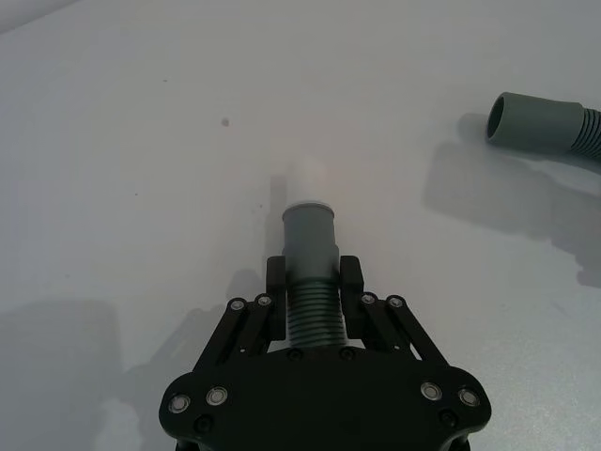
Am I right that the short elbow at (309,230) is closer to the camera than the surface at (164,400), or not? Answer yes or no.
Answer: no
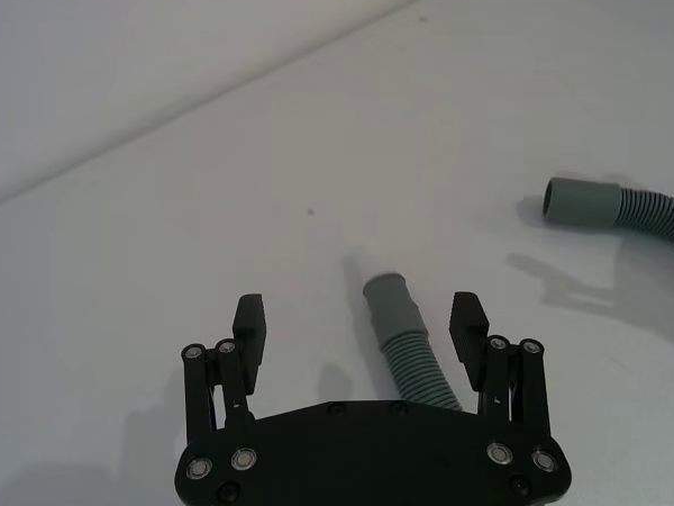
Am I right that the surface at (411,63) is closer to the camera than the smooth cuff at (386,295), or not? Answer yes or no.
Answer: no
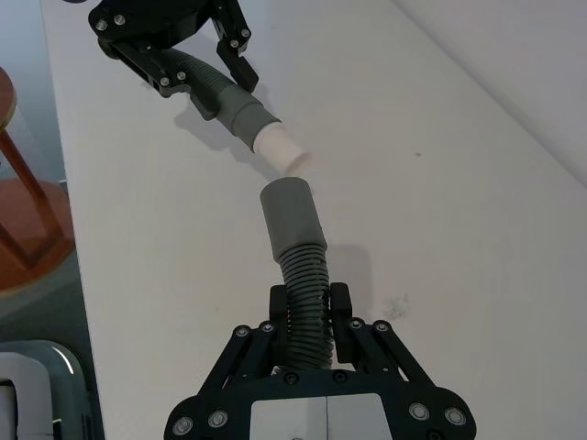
Am I right that the surface at (410,21) is closer to the camera than the wooden stool at (23,197), or not? Answer yes or no.
Answer: yes
